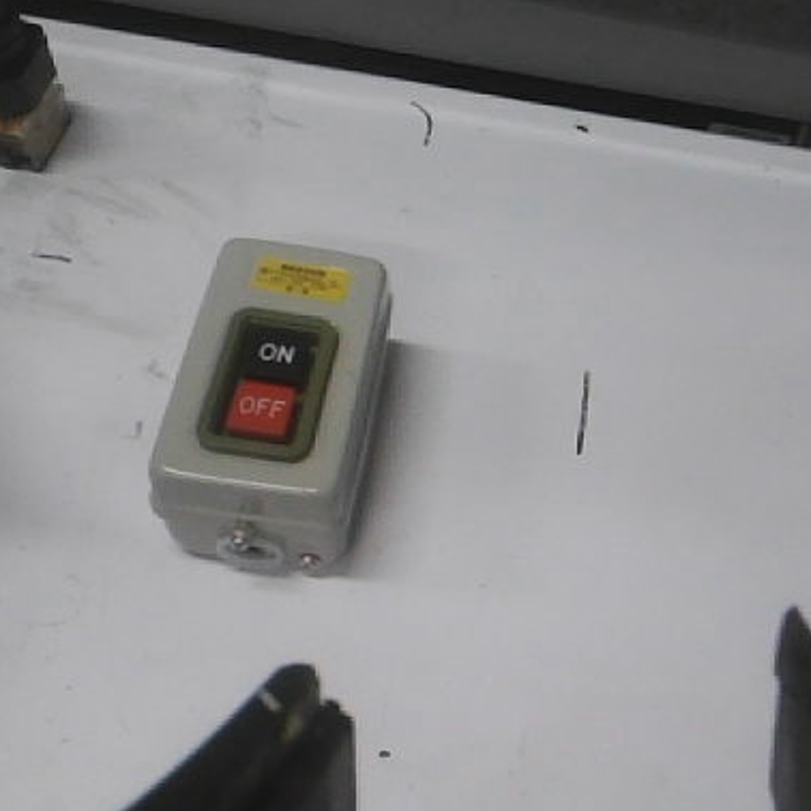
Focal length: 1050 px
Quick one: fingertip distance to the switch box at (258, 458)?
A. 6.9 cm
B. 21.0 cm
C. 12.0 cm
B. 21.0 cm

